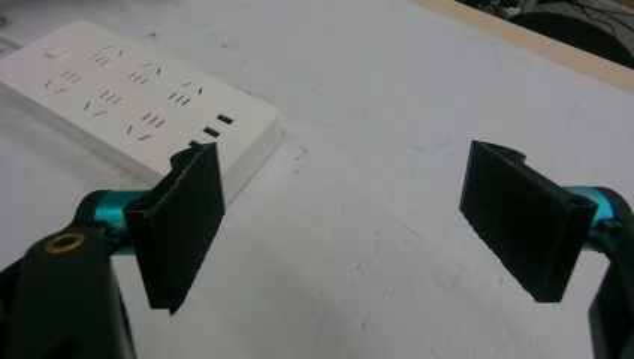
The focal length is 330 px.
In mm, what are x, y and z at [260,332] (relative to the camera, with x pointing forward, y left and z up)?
(175, 30, -83)

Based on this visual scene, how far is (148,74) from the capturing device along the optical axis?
247mm

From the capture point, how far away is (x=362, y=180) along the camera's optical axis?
0.772 feet

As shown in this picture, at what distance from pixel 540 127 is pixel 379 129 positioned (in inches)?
5.51

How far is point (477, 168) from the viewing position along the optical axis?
10.2cm

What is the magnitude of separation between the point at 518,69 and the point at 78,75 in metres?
0.388

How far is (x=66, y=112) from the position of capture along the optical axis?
22.1 centimetres

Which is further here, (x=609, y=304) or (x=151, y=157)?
(x=151, y=157)

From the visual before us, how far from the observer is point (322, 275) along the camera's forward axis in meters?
0.194

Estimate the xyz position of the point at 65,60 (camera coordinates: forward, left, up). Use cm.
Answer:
(25.2, 19.7, 9.3)

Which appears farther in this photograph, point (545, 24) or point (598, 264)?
point (545, 24)

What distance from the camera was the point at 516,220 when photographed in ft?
0.280

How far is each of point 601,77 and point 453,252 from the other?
27.3 cm

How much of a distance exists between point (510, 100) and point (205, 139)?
0.868 feet

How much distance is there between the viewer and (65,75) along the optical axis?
0.242m

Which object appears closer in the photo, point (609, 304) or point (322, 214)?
point (609, 304)

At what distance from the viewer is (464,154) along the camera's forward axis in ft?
0.832

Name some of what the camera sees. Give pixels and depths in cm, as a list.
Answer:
- strip (135, 96): 23.3 cm
